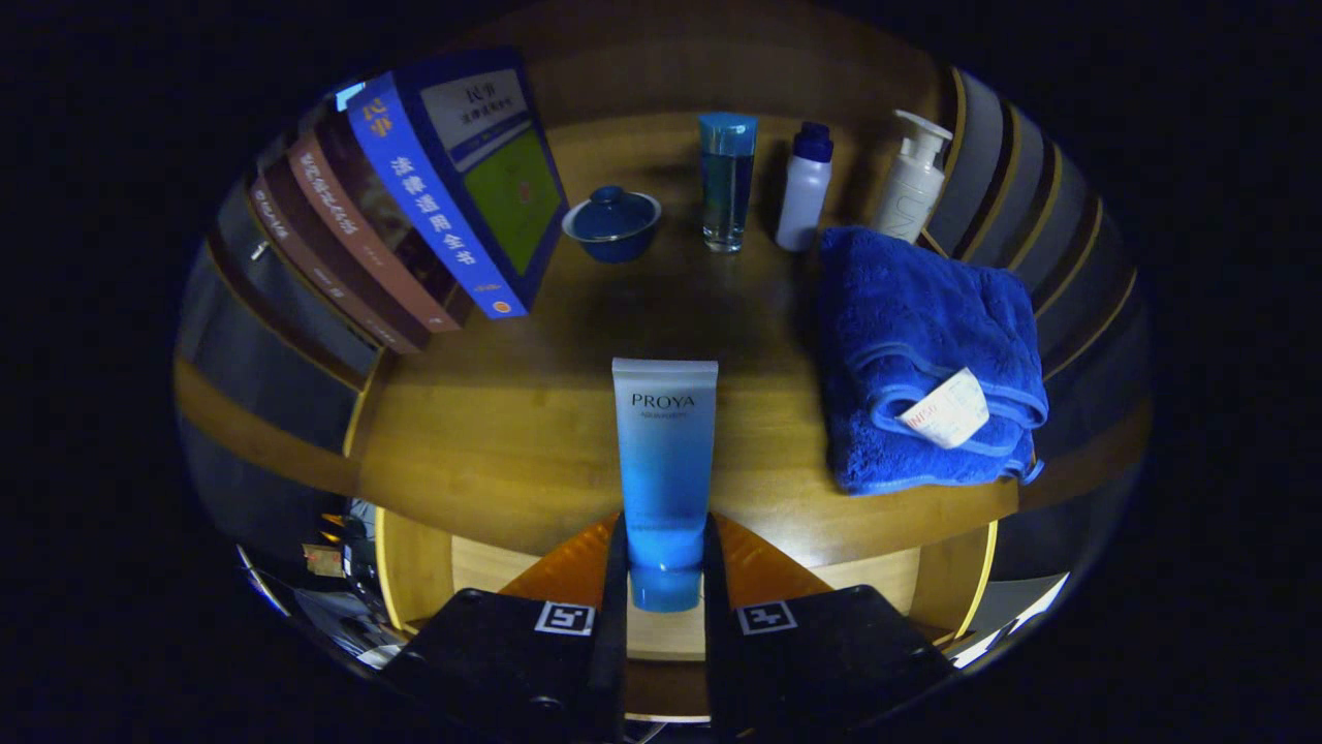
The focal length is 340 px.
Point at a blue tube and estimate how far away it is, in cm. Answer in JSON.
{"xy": [663, 389], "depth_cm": 10.5}
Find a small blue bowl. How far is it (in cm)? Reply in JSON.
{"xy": [607, 223], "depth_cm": 21.2}
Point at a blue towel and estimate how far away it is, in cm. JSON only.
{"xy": [924, 313], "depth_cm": 13.1}
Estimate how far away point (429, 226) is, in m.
0.146
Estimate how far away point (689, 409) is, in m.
0.107
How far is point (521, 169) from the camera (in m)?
0.196
